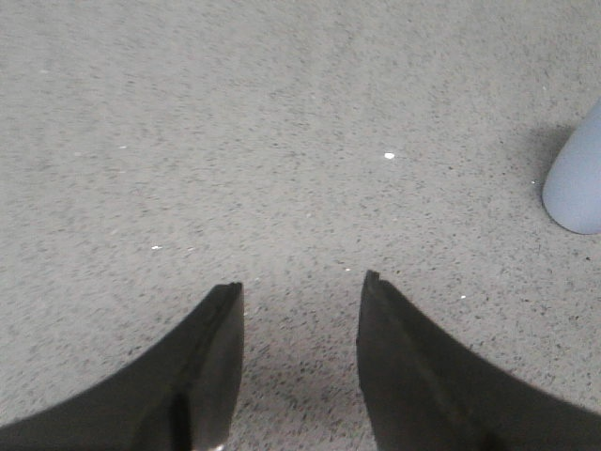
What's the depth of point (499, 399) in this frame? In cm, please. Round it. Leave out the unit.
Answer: 7
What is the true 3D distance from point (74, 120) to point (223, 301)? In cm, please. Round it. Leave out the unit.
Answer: 34
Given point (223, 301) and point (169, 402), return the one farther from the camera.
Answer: point (223, 301)
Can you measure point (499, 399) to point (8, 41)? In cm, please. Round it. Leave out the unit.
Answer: 49
